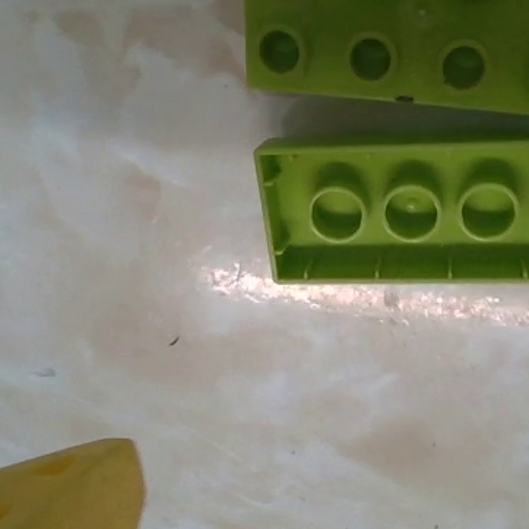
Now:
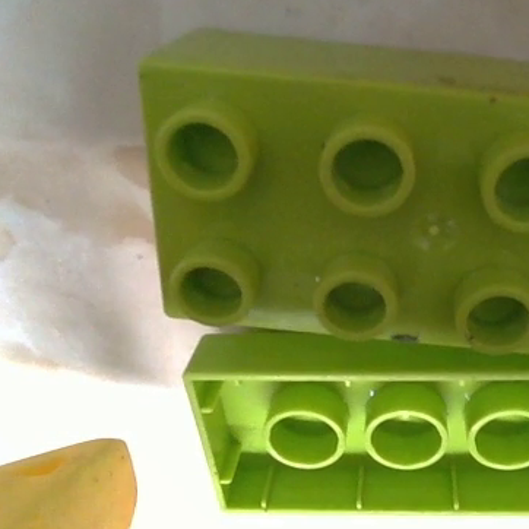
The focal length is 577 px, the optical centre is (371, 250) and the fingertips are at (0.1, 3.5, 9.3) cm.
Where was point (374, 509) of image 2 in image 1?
[389, 277]
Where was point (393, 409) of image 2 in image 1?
[401, 185]
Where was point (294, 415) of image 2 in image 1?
[330, 202]
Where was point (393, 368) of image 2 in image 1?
[399, 143]
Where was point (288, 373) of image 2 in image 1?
[326, 146]
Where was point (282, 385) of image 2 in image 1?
[322, 174]
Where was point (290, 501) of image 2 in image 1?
[326, 274]
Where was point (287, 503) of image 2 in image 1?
[323, 275]
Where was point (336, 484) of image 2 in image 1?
[361, 261]
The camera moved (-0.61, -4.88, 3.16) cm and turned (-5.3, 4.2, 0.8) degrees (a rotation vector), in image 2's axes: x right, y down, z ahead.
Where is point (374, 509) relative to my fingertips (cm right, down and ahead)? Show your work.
In image 1: (389, 277)
Lens distortion: small
Corrected for the turn = (389, 277) rotated by (5.3, -4.2, -0.8) degrees = (347, 224)
Parallax in y = 224 - 509 = -285 px
Pixels from centre = 224 - 250 = -26 px
Depth = (focal length × move down - pixels from centre × move ahead) / parallax = (577 × (-4.88) - (-26) × 3.16) / (-285) = (-2815.76 - (-82.16)) / (-285) = -2733.6 / (-285) = 9.6 cm
Right of the camera = (x - centre x) × depth / focal length = (374 - 371) × 9.6 / 577 = 0.0 cm
Down from the camera = (y - centre y) × depth / focal length = (509 - 250) × 9.6 / 577 = 4.3 cm
Offset = (right, down, depth) - fingertips = (0.0, 4.3, 9.6) - (0.1, 3.5, 9.3) = (-0.1, 0.8, 0.3) cm
Is that point where the fingertips would close? yes
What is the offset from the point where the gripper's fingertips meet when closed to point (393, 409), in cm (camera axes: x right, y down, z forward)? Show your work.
In image 1: (401, 185)
Lens distortion: small
Corrected for the turn = (401, 185) rotated by (5.3, -4.2, -0.8) degrees = (357, 130)
Parallax in y = 130 - 409 = -279 px
Pixels from centre = 130 - 250 = -120 px
Depth = (focal length × move down - pixels from centre × move ahead) / parallax = (577 × (-4.88) - (-120) × 3.16) / (-279) = (-2815.76 - (-379.2)) / (-279) = -2436.56 / (-279) = 8.7 cm
Right of the camera = (x - centre x) × depth / focal length = (393 - 371) × 8.7 / 577 = 0.3 cm
Down from the camera = (y - centre y) × depth / focal length = (409 - 250) × 8.7 / 577 = 2.4 cm
Offset = (right, down, depth) - fingertips = (0.3, 2.4, 8.7) - (0.1, 3.5, 9.3) = (0.2, -1.1, -0.6) cm
Is that point where the fingertips would close? maybe
